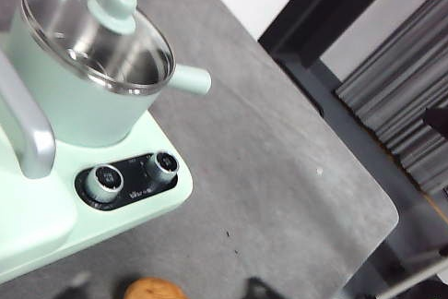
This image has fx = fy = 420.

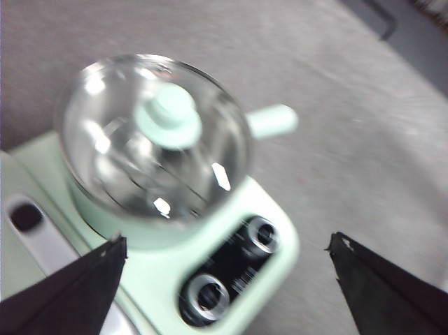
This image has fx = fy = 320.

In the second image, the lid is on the left.
